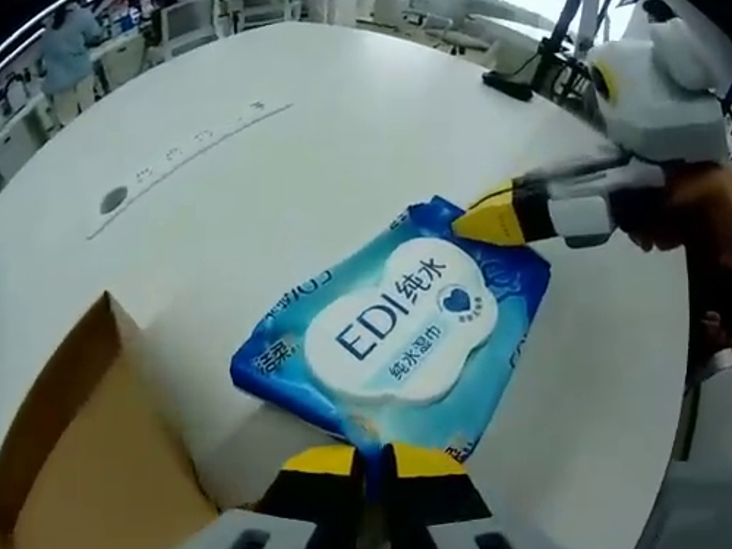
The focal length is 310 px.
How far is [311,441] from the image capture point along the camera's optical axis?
15.3 cm

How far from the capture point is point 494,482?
14.2 cm

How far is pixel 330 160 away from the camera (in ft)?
0.93

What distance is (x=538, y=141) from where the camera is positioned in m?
0.36

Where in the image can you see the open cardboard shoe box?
[91,482]

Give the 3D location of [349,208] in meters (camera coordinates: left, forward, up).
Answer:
(0.014, 0.248, 0.054)

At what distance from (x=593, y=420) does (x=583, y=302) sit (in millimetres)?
102

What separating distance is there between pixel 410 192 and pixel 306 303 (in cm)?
15.8

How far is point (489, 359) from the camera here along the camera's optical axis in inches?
5.54

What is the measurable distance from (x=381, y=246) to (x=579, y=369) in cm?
17.3

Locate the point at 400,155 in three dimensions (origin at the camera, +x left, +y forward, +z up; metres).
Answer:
(-0.034, 0.294, 0.120)

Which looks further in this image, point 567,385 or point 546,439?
point 567,385

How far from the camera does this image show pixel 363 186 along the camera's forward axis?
263 mm

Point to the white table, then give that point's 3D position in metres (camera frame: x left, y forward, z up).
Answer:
[259, 174], at (0.099, 0.268, 0.094)

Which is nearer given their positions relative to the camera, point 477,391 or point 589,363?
point 477,391

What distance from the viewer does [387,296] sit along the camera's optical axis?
15.8cm

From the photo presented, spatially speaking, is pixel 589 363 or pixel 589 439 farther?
pixel 589 363

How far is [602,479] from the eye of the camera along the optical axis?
0.444ft

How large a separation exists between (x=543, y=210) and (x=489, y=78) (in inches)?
18.49

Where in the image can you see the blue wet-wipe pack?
(398,331)
